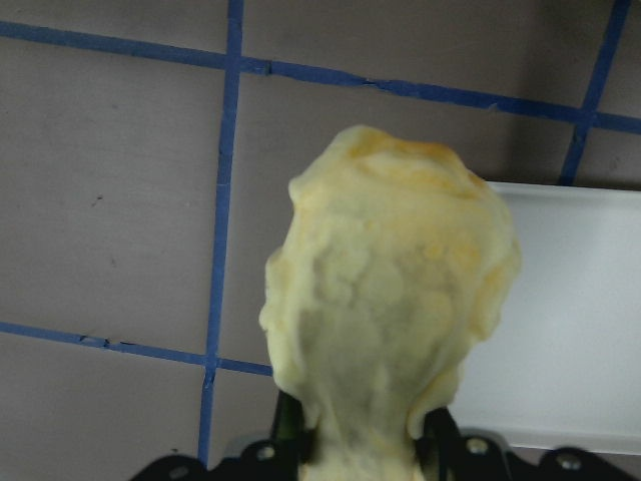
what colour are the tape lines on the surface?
they're blue.
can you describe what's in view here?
a gripper at the bottom of the view is holding a pale, bumpy piece of something that looks like flatbread. below it is a tan surface marked with a grid of blue tape lines. a white rectangular tray or plate sits on the right, partly hidden behind the held item.
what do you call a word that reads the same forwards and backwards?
it's called a palindrome.
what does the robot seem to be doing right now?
it seems to be moving a piece of floppy, bread-like food to or from a white dish.
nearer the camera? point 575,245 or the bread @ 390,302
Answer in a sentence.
Pretty sure it's the bread @ 390,302.
